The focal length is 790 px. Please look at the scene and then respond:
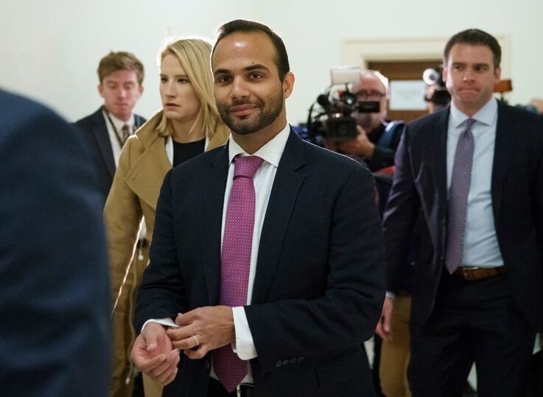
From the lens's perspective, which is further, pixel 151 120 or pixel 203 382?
pixel 151 120

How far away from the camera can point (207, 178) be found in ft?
5.98

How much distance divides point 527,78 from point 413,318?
4415mm

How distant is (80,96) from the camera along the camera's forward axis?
186 inches

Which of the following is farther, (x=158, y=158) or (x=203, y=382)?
(x=158, y=158)

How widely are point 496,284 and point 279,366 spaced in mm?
1292

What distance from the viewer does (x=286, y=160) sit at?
176cm

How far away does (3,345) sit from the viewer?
0.61m

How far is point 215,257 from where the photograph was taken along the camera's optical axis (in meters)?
1.73

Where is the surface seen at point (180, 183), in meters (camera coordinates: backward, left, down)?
(-1.85, 0.22, -0.04)

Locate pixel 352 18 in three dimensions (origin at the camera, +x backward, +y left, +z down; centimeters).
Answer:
(-689, -71, -158)

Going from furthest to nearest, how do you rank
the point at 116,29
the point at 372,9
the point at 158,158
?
1. the point at 372,9
2. the point at 116,29
3. the point at 158,158

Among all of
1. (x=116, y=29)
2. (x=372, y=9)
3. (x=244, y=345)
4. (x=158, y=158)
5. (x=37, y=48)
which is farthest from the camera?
(x=372, y=9)

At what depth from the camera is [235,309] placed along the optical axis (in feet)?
5.32

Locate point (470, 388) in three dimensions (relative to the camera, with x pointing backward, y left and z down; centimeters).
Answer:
(-416, -105, 101)

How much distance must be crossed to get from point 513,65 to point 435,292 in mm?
4504

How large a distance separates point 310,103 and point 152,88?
1697 millimetres

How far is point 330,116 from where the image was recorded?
131 inches

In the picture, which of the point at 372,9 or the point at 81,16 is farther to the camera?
the point at 372,9

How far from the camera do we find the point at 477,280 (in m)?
2.72

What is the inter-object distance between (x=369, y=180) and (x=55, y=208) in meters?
1.20

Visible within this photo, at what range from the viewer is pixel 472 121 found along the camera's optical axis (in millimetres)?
2795

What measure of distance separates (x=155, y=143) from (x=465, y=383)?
144cm
